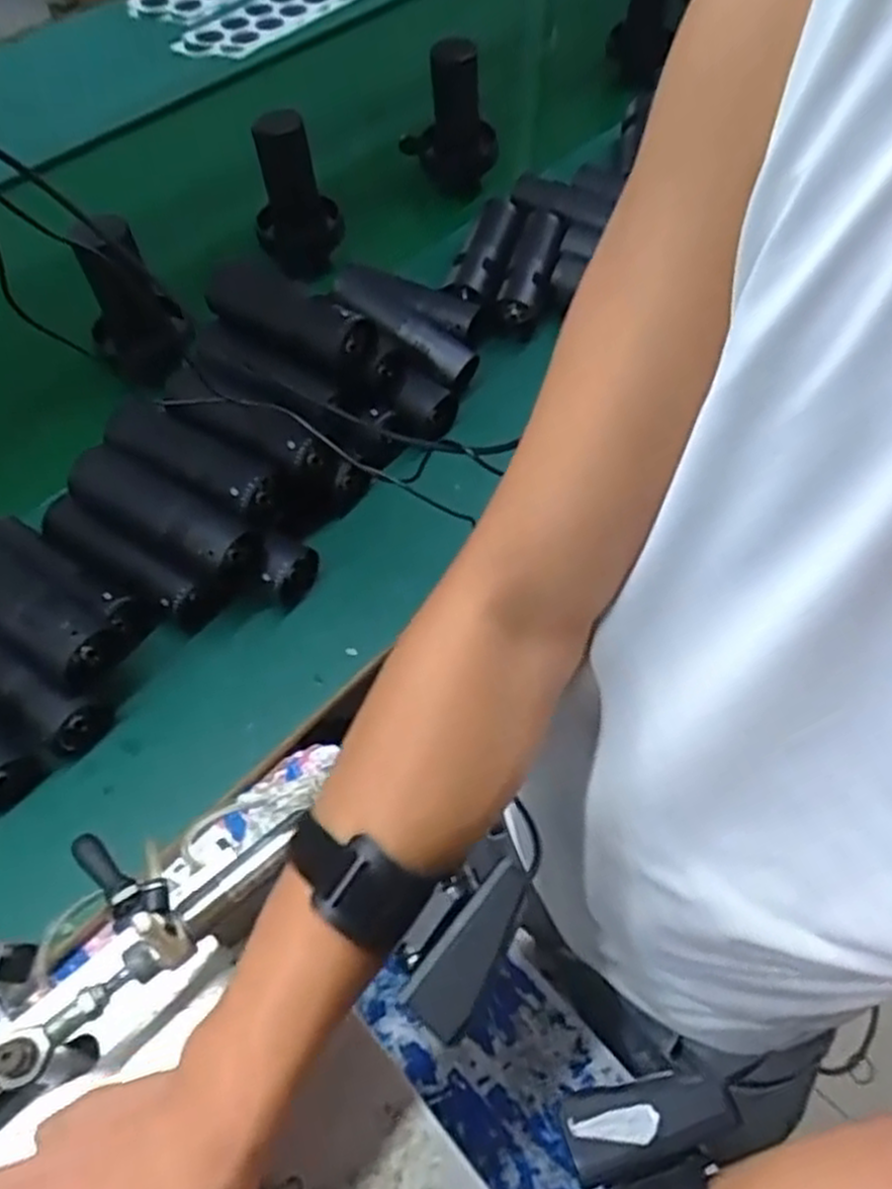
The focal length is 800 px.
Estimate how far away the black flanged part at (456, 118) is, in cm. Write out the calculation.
Edge pixels: (476, 46), (429, 178)
Actual size ~ 17.0 cm
Apparent size = sqrt((476 - 429)**2 + (178 - 46)**2) = 140 px
Distance = focal length * actual size / apparent size = 800 * 17.0 / 140 = 97.1 cm
